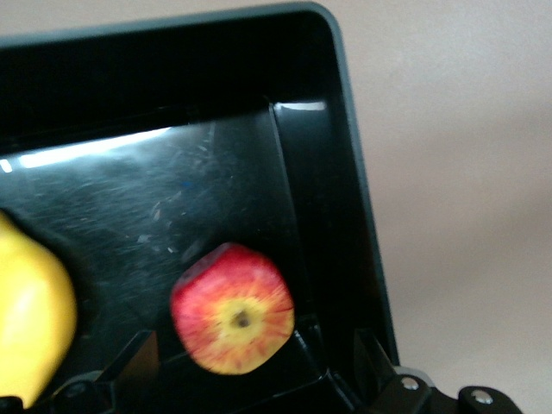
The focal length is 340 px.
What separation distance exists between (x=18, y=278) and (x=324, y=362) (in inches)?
8.20

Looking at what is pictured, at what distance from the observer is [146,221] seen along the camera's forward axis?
8.59 inches

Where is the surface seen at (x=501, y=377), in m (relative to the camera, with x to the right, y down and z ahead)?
(0.203, 0.152, 0.302)

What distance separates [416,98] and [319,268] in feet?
0.49

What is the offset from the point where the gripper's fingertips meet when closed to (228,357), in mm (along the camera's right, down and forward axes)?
(-16, 15, 10)

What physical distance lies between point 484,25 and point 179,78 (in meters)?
0.24

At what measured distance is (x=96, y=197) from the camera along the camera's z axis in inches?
8.26

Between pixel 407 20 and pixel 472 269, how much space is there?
0.21 metres

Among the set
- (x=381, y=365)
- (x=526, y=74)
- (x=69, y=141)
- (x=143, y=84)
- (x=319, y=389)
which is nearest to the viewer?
(x=381, y=365)

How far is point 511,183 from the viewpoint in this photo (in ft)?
0.93

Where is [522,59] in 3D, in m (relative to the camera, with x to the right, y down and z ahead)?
(0.201, -0.124, 0.273)

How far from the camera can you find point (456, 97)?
262mm

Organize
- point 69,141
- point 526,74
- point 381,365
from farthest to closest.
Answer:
point 526,74
point 69,141
point 381,365

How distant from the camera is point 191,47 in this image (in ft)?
0.45

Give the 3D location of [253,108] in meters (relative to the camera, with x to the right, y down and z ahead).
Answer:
(-0.017, -0.069, 0.226)

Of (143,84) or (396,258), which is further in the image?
(396,258)

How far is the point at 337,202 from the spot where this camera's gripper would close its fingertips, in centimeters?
7.8

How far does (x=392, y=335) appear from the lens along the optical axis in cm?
15.6

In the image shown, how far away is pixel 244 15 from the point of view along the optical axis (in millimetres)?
121

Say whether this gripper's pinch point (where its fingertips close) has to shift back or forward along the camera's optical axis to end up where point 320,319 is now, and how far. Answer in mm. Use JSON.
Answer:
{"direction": "forward", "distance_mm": 84}

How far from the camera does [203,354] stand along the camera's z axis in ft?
0.56

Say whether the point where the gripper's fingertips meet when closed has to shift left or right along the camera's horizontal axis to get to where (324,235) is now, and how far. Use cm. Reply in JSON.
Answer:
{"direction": "right", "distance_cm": 3.8}

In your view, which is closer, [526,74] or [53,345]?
[53,345]

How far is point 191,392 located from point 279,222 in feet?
0.45

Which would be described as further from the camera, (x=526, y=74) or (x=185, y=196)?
(x=526, y=74)

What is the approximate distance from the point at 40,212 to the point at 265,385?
19.3 centimetres

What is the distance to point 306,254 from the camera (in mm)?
240
